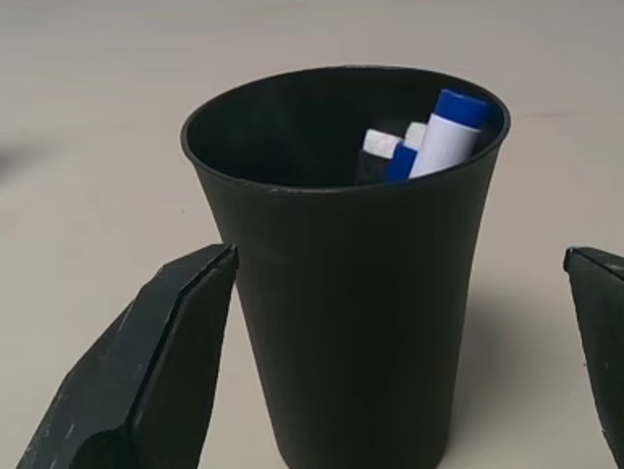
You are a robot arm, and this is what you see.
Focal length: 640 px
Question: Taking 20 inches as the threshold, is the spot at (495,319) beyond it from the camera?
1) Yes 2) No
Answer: 2)

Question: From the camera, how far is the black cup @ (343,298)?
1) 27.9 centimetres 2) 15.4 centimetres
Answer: 2)

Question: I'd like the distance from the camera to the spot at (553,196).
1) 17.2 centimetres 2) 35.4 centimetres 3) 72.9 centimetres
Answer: 2)

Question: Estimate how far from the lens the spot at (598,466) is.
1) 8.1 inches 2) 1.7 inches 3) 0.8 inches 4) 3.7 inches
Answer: 1)

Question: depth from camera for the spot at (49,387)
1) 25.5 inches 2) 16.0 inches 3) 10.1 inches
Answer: 3)

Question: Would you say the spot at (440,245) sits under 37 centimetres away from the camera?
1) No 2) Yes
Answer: 2)

